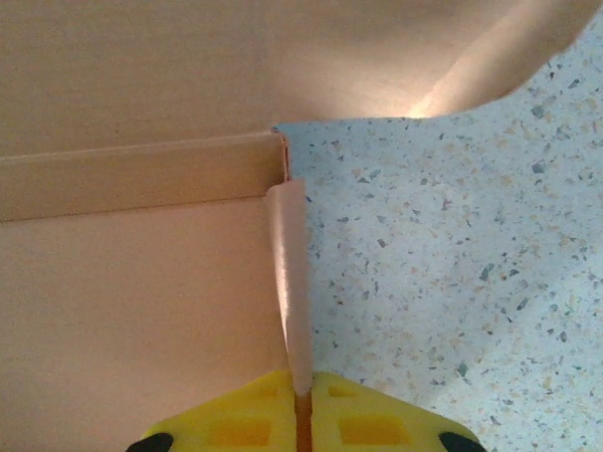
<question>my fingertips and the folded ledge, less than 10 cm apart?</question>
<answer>Yes</answer>
